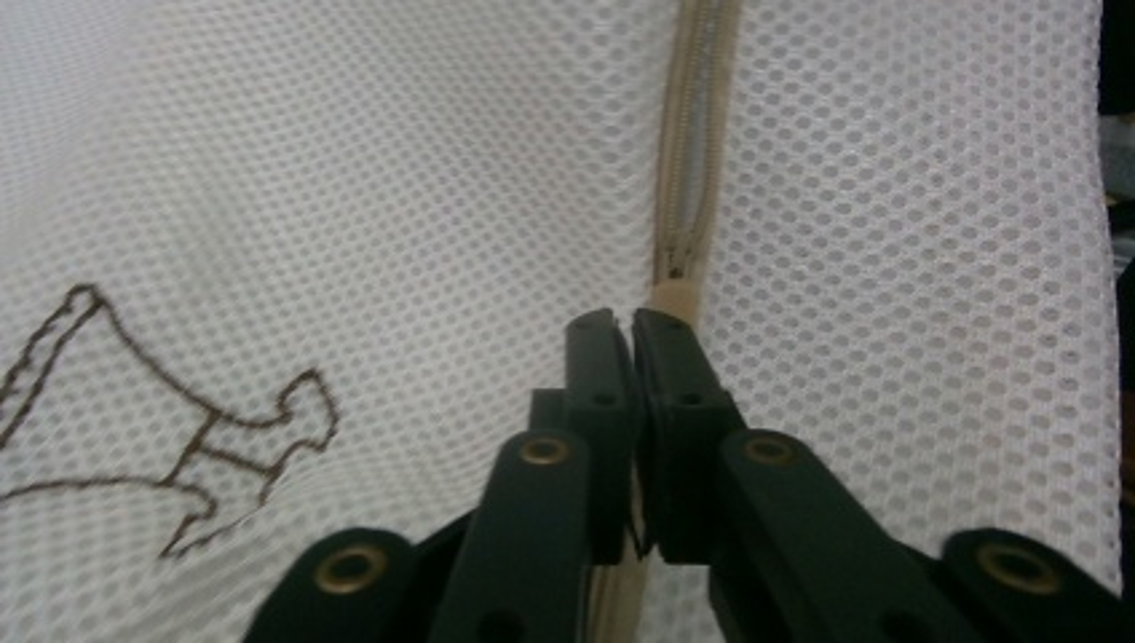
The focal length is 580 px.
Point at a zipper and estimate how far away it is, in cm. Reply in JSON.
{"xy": [691, 143], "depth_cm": 11.8}
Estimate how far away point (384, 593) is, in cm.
5.3
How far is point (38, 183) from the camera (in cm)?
15.9
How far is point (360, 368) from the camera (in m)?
0.121
